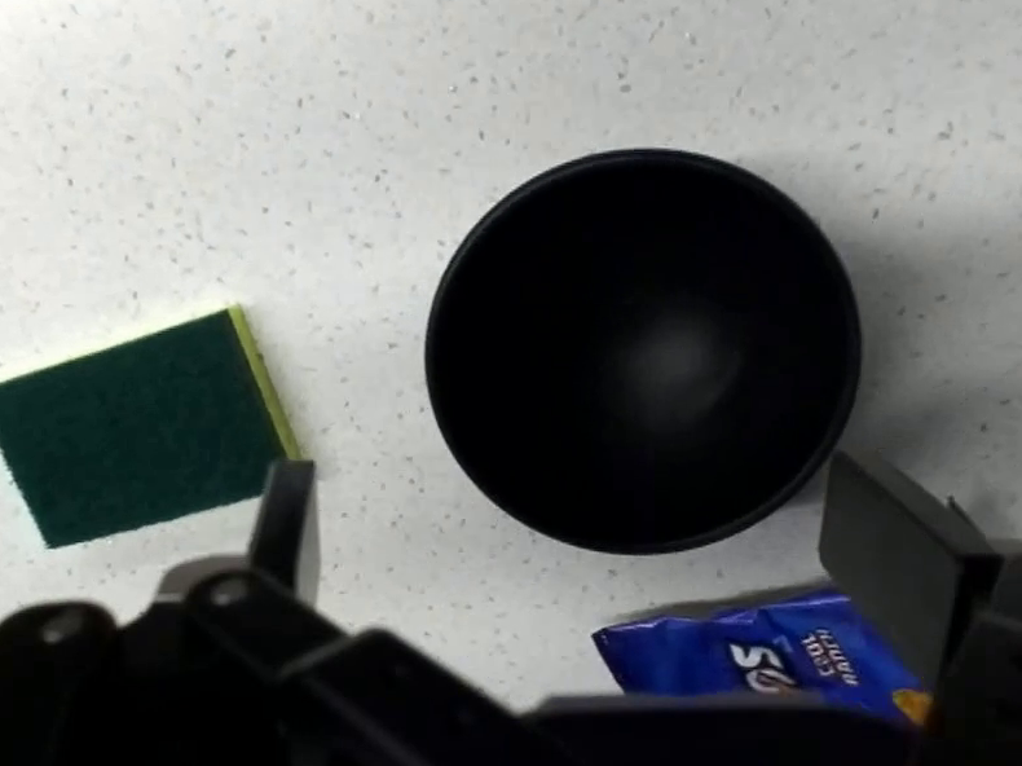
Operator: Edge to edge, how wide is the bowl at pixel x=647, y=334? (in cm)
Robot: 12.1 cm or so.
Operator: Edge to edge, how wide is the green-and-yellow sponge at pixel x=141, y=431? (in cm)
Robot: 7.0 cm or so.
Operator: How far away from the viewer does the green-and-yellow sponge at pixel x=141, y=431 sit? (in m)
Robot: The depth is 0.356 m.
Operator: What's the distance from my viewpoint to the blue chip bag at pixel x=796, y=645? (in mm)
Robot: The depth is 329 mm.
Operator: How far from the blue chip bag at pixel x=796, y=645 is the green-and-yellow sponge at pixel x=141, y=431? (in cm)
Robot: I get 24.8 cm.
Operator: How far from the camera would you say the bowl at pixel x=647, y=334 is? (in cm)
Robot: I'd say 32.9 cm.
